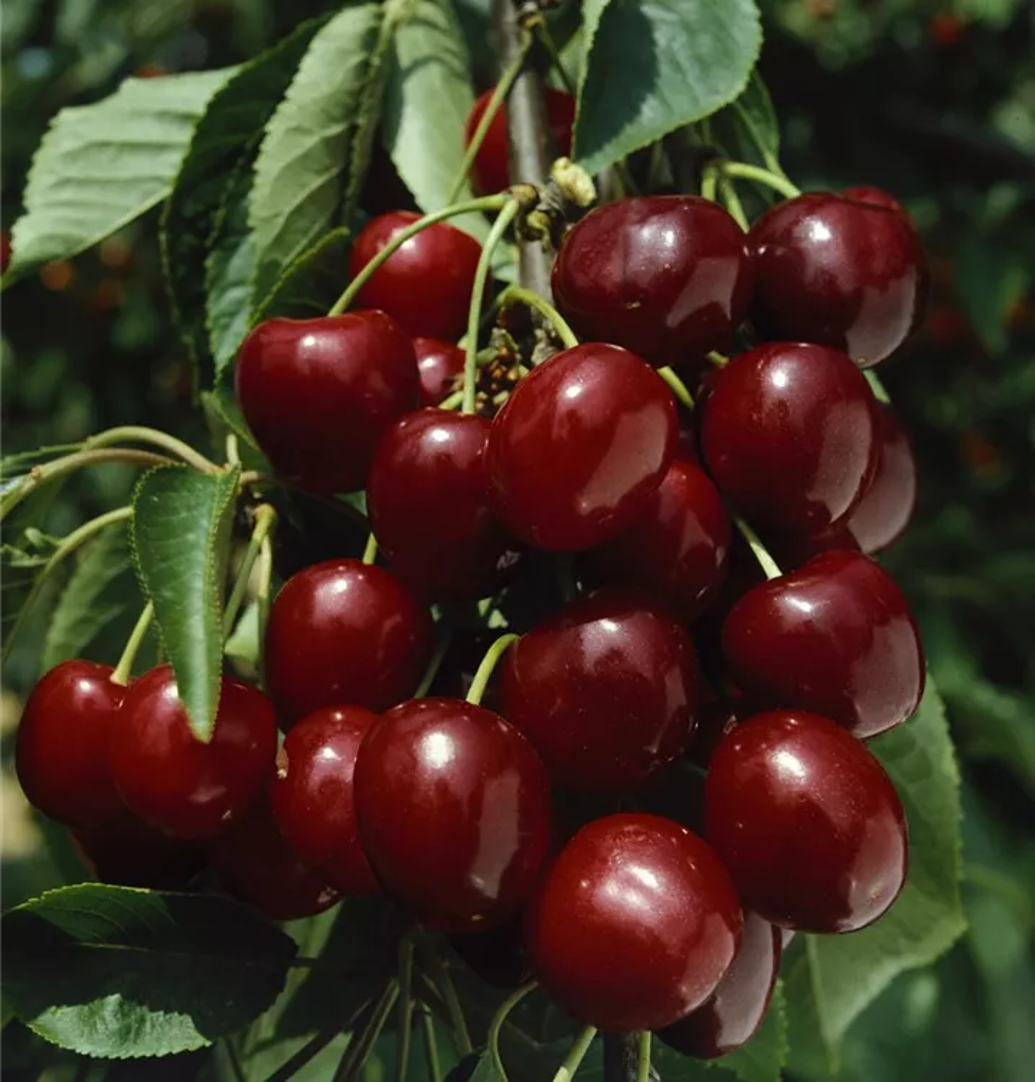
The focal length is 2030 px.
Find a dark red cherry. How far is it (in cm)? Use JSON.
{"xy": [451, 811], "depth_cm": 21.4}
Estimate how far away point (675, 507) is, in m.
0.23
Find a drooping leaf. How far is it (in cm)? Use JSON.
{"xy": [186, 576], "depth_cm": 22.8}
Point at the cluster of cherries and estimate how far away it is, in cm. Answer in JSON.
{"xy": [594, 665], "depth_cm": 22.3}
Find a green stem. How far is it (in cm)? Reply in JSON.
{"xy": [477, 303], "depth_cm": 24.8}
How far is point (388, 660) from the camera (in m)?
0.24
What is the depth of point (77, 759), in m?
0.25
